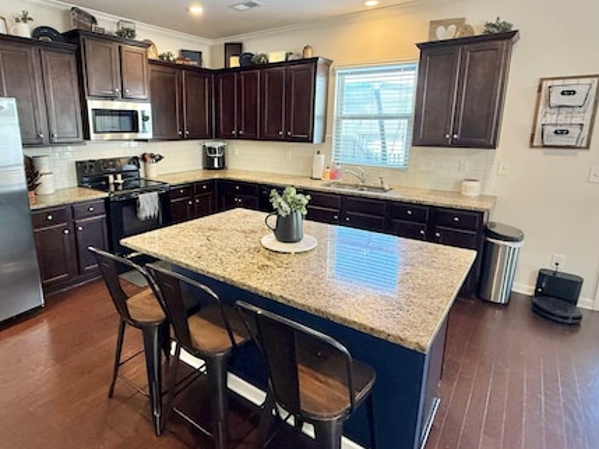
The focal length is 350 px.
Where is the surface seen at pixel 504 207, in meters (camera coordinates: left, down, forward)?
(-1.97, -0.20, 3.83)

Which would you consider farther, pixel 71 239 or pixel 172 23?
pixel 172 23

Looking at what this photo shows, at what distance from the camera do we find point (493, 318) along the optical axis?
11.1 feet

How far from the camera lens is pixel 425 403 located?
1.83 m

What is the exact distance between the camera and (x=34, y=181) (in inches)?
122

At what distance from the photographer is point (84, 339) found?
8.45 ft

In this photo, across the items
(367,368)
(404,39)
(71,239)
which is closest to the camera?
(367,368)

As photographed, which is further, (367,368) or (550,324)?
(550,324)

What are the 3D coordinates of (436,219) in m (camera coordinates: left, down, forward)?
(-1.25, -0.07, 3.59)

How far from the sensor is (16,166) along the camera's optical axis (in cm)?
245

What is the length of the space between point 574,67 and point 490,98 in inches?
25.7

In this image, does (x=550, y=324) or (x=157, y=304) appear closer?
(x=157, y=304)

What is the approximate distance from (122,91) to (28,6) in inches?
43.8

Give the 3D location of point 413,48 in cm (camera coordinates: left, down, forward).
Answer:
(-117, -189, 382)

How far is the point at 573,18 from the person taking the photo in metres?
3.24

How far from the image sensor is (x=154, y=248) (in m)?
1.95

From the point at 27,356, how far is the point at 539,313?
4.16 m

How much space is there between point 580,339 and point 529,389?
0.96m

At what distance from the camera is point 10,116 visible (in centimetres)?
235

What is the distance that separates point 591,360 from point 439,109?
2310 mm

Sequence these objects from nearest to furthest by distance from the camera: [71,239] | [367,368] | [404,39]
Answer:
[367,368] → [71,239] → [404,39]

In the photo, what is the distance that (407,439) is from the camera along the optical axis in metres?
1.71

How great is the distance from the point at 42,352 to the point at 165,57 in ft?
11.8
